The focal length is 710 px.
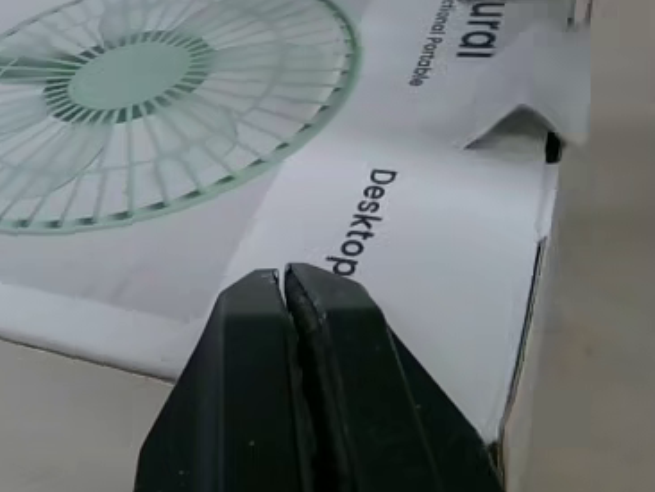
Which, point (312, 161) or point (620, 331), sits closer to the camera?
point (312, 161)

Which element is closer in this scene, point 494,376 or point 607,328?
point 494,376

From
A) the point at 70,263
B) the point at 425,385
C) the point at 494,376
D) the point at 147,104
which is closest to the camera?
the point at 425,385

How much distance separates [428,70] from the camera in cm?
15.2

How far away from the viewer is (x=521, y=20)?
0.524ft

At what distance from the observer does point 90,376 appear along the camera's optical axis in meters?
0.11

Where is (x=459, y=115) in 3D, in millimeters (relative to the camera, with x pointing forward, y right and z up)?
(140, 25, 25)

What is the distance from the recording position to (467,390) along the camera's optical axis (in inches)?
3.65

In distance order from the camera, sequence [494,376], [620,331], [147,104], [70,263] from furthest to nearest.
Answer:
[620,331] → [147,104] → [70,263] → [494,376]

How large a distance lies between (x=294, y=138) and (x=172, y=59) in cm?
4.8

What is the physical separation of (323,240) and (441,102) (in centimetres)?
4.4

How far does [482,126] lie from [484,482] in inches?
3.30

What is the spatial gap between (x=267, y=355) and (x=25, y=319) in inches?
2.22

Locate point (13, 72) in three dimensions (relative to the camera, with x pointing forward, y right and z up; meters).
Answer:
(0.172, -0.080, 0.045)

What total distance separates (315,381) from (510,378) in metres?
0.03

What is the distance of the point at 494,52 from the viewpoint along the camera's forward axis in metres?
0.15

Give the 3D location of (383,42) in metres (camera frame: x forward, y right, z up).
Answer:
(0.161, 0.013, 0.046)

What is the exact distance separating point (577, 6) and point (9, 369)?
139 mm

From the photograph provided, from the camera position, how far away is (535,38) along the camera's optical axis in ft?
0.48

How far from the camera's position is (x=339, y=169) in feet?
0.43

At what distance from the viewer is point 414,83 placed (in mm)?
149

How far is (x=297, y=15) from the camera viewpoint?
0.17 meters

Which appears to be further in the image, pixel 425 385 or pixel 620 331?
pixel 620 331
